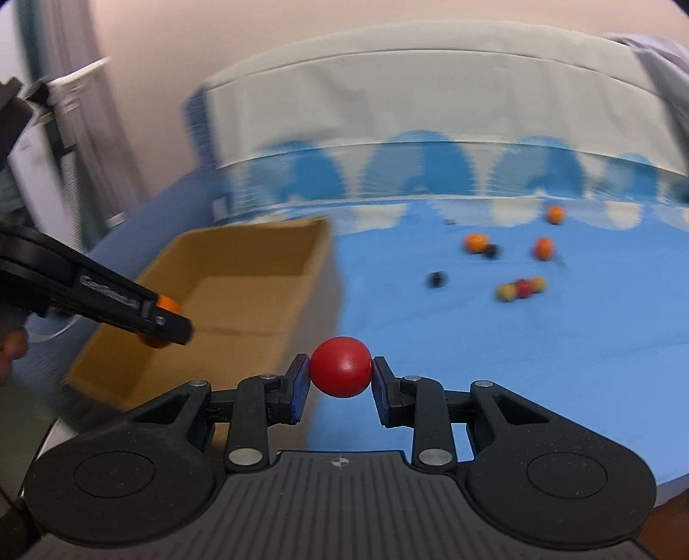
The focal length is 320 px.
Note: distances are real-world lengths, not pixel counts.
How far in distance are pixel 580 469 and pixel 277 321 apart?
435 millimetres

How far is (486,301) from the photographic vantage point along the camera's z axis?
43.9cm

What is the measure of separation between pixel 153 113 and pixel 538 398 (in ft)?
4.11

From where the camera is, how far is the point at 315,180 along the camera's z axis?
72.2 cm

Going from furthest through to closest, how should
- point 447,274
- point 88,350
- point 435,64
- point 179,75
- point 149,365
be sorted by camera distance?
point 179,75 > point 435,64 > point 447,274 > point 149,365 > point 88,350

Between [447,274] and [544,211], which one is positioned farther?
[544,211]

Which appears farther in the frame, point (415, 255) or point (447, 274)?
point (415, 255)

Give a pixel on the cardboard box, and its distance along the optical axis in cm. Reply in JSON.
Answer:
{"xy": [241, 276], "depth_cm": 55.5}

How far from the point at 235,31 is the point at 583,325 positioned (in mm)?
1050

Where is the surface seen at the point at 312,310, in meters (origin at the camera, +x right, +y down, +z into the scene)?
(-0.033, 0.025, 0.360)

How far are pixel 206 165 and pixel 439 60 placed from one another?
0.62 m

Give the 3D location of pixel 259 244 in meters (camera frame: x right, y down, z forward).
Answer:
(-0.132, -0.071, 0.506)

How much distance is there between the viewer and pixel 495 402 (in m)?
0.08

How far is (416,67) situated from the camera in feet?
1.83

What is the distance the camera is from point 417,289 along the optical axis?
48.9 centimetres

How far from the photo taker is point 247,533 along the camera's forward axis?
3.7 centimetres

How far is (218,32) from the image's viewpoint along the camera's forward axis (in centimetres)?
66.0

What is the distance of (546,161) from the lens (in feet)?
1.92
